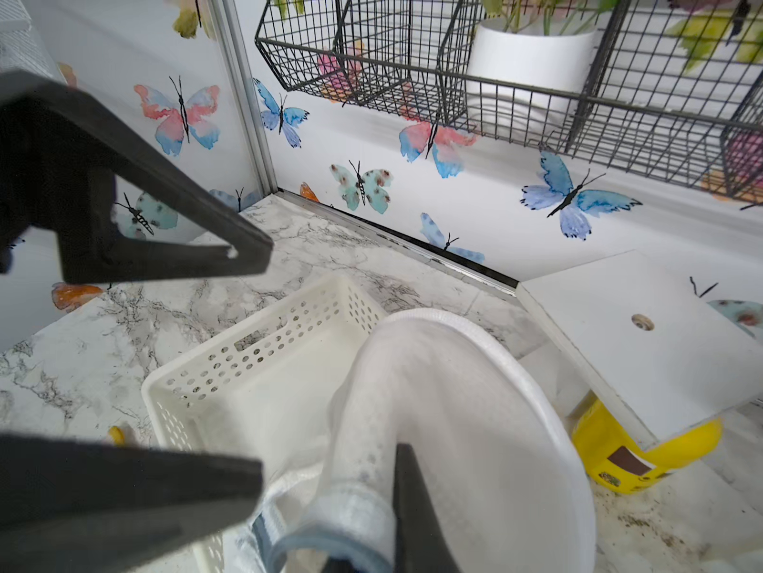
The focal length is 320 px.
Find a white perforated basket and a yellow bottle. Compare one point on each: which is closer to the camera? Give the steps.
White perforated basket: pixel (238, 398), depth ≈ 39.4 cm
Yellow bottle: pixel (623, 468), depth ≈ 28.5 cm
Compare the depths: 28.5 < 39.4
Closer to the camera: yellow bottle
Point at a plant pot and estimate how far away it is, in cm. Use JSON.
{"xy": [527, 58], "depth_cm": 23.1}
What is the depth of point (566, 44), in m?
0.219
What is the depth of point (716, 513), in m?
0.308
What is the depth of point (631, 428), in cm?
22.5
